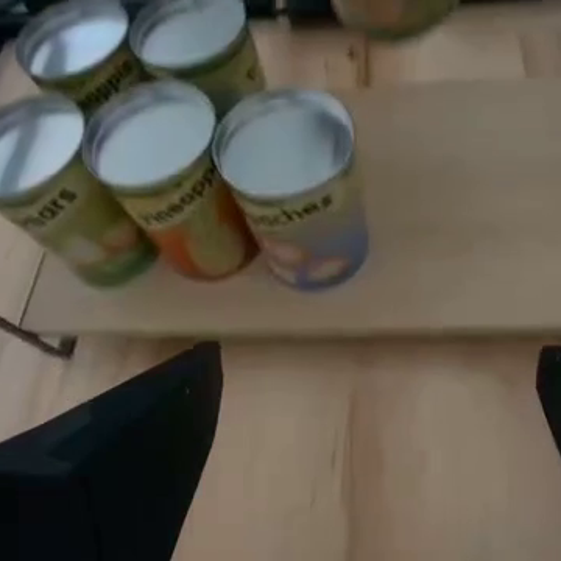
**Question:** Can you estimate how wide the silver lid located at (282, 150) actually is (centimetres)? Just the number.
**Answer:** 6.7

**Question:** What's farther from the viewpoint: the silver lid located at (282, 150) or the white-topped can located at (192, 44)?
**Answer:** white-topped can

